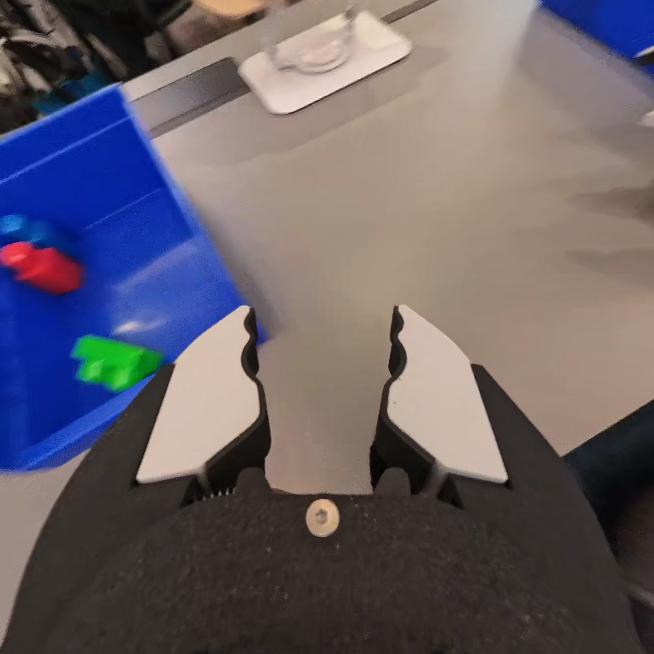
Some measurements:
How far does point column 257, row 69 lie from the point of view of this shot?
About 42.6 cm.
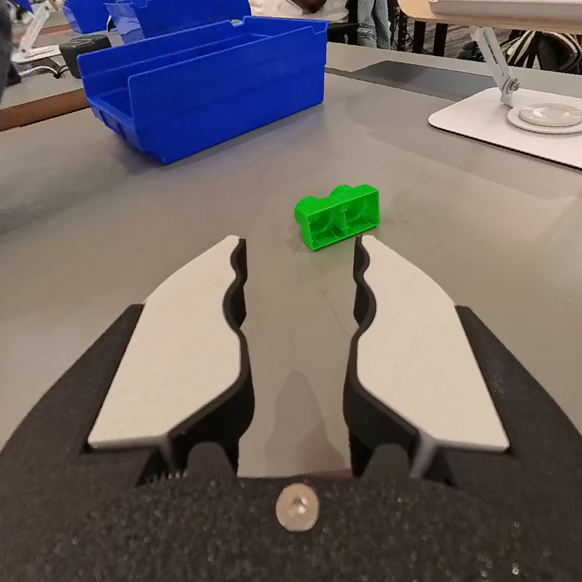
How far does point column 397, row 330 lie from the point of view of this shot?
About 8.5 cm.
